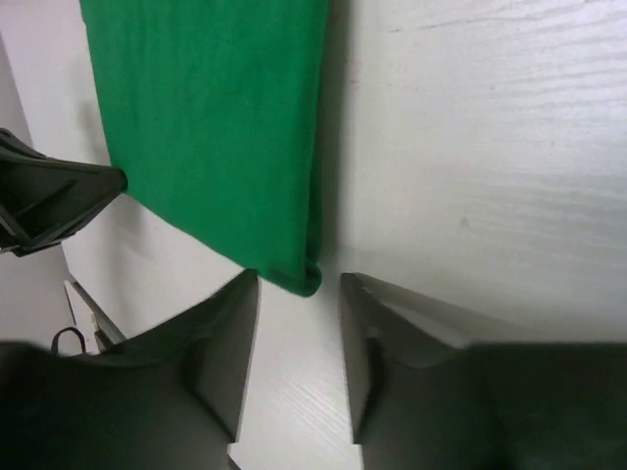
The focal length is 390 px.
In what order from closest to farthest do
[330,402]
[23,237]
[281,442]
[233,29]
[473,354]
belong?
[473,354] < [233,29] < [330,402] < [281,442] < [23,237]

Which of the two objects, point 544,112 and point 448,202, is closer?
point 544,112

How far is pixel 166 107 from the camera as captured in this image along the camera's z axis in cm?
21.7

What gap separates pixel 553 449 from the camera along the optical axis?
3.1cm

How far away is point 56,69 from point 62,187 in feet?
0.657

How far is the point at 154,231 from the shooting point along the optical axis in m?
0.308

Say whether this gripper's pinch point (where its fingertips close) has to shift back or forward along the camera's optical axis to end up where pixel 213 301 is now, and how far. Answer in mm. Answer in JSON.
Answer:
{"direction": "back", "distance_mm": 41}

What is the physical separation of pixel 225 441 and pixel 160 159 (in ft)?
0.665

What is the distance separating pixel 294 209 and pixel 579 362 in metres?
0.121

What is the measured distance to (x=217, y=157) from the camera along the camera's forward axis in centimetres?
18.7

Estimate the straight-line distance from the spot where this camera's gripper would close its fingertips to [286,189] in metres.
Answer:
0.037

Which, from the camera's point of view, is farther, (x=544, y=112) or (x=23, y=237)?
(x=23, y=237)

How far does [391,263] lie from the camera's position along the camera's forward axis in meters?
0.134

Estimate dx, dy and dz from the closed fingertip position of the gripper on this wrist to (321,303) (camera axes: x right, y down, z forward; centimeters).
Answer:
(1.0, 1.1, 2.0)

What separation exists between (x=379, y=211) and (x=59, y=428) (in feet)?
0.361

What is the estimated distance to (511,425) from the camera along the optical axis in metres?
0.032

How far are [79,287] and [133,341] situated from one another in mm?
763

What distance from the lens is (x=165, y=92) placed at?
213 millimetres

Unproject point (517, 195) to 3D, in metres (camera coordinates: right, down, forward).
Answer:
(0.052, -0.012, 0.098)

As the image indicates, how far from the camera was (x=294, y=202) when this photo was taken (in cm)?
14.8

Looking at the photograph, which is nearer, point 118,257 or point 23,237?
point 23,237

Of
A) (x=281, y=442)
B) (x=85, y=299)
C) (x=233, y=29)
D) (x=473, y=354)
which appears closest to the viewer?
(x=473, y=354)

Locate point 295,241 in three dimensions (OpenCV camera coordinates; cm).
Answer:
(-0.7, 0.0, 15.3)

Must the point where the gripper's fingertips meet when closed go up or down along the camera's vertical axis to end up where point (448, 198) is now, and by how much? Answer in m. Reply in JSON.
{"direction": "up", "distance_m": 0.029}

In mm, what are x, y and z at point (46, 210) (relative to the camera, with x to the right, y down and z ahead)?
(-206, -24, 292)

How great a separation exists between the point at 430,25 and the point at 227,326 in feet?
0.314

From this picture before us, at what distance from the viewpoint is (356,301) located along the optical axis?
111 mm
